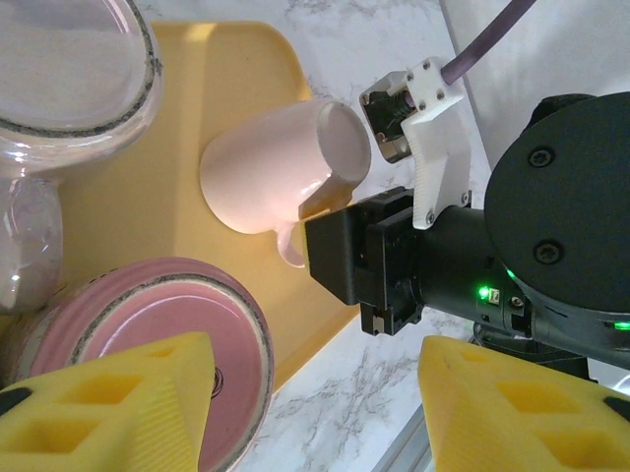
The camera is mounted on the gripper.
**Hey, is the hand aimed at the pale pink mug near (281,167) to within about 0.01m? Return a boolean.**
false

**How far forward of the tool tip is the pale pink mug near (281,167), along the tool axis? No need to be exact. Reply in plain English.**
Around 0.15m to go.

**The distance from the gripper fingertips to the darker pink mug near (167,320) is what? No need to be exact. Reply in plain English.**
The darker pink mug near (167,320) is 0.06m away.

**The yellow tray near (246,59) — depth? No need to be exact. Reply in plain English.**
About 0.32m from the camera.

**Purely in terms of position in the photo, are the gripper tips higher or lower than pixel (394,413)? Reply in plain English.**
In the photo, the gripper tips appear higher than pixel (394,413).

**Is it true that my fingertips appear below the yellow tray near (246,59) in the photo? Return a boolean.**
True.

